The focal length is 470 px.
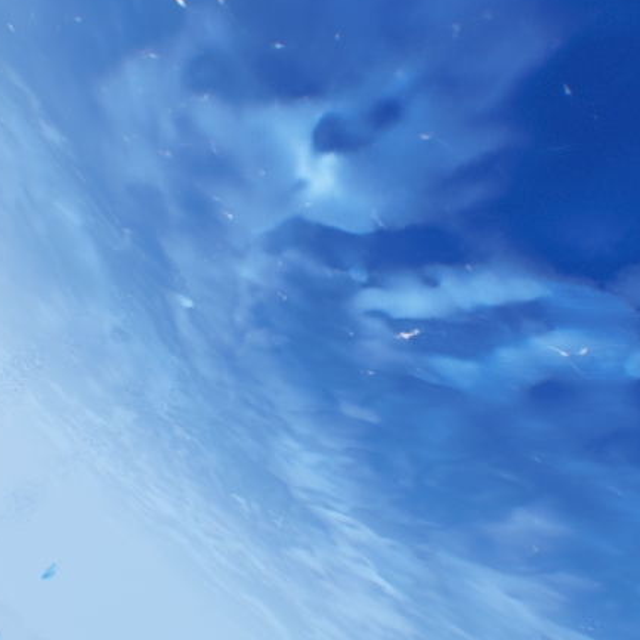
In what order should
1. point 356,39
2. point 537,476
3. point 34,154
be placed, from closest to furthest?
1. point 356,39
2. point 537,476
3. point 34,154

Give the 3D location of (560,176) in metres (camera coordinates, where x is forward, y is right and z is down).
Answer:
(7.20, 3.37, -1.97)

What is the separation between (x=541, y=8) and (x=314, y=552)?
70.5 ft

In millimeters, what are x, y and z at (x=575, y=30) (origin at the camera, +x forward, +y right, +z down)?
(6278, 3015, -3403)

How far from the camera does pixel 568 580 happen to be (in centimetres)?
1212

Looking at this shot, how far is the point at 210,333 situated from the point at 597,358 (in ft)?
35.4

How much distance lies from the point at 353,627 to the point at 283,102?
2650 centimetres

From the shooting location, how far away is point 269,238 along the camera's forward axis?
36.8ft

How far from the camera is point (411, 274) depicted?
31.3 feet

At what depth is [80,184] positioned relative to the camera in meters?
14.6

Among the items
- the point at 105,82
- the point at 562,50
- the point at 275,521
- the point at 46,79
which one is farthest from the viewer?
the point at 275,521

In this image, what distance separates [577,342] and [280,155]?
6467 mm

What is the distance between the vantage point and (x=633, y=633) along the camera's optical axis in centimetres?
1186

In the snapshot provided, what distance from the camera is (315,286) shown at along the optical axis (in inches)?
443

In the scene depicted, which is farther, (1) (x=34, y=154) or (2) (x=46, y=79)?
(1) (x=34, y=154)

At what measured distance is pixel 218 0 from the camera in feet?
28.4

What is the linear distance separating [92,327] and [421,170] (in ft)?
58.6

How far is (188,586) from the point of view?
5267 centimetres

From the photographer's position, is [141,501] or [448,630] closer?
[448,630]

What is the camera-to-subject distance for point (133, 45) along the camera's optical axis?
33.7ft

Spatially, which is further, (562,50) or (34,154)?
(34,154)

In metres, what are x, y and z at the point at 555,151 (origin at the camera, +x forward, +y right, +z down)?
(7.07, 3.21, -2.28)

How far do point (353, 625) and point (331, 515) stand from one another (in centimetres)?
1150
